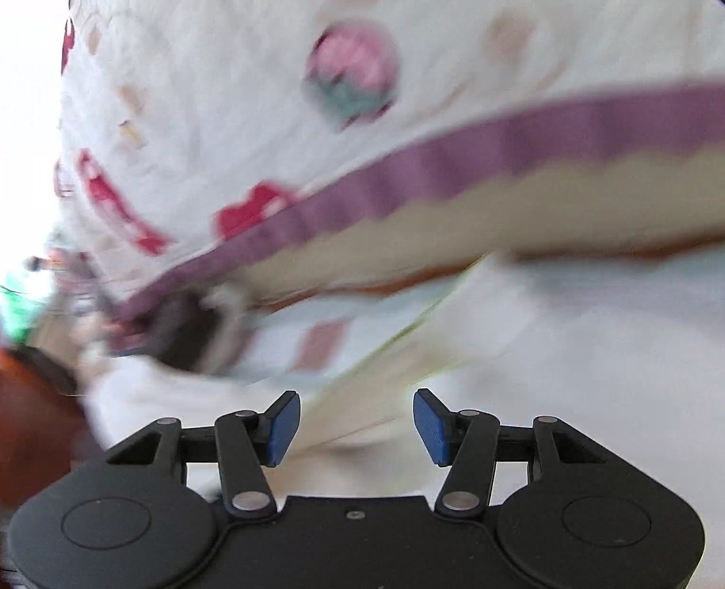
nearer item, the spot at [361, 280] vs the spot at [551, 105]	the spot at [551, 105]
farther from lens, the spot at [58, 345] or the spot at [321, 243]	the spot at [58, 345]
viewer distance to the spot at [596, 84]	13.3 centimeters
